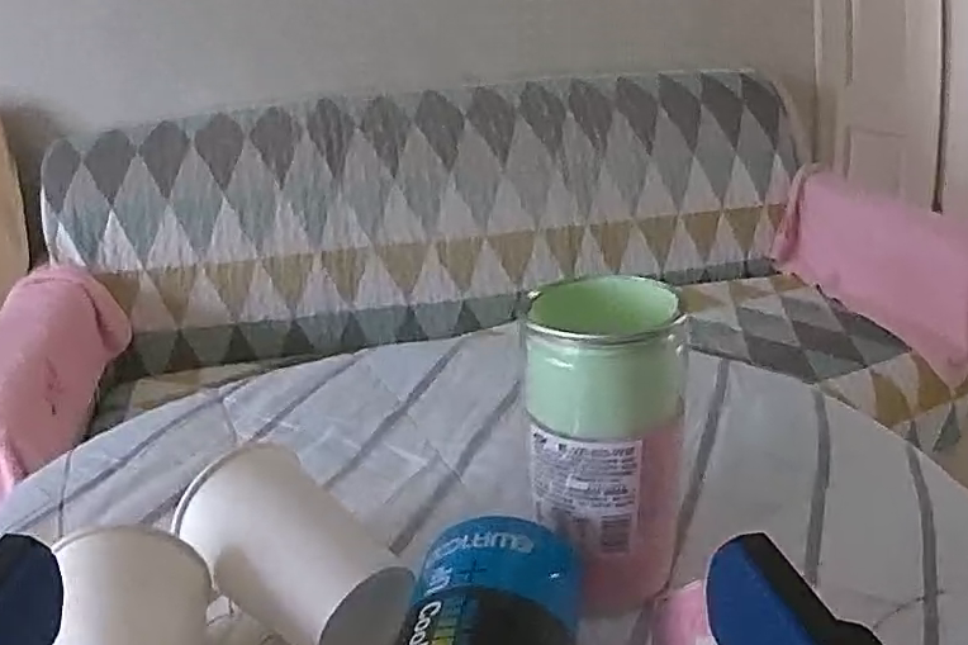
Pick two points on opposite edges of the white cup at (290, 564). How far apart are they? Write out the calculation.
True span: about 5.8 cm
Opposite edges: (244, 610), (346, 509)
Span in the image = sqrt((346 - 244)^2 + (610 - 509)^2) = 144 px
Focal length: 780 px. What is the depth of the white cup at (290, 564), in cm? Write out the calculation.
Depth = focal length * true span / span in the image = 780 * 5.8 / 144 = 31.4 cm
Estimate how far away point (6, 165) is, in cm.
137.1
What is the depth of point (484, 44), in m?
1.540
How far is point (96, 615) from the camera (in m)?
0.249
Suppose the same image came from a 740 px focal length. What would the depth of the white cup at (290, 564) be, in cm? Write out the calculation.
Depth = focal length * true span / span in the image = 740 * 5.8 / 144 = 29.8 cm
